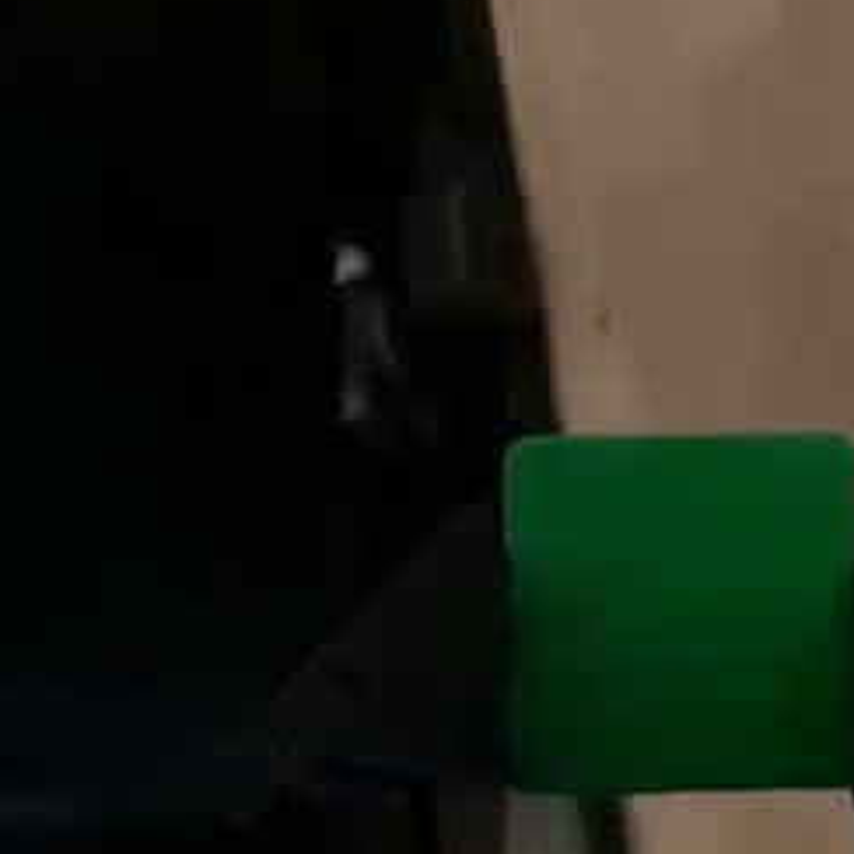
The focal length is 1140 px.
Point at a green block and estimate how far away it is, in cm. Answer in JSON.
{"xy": [677, 537], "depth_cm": 9.5}
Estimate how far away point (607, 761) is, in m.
0.094
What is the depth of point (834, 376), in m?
0.381
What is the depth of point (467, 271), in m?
0.412
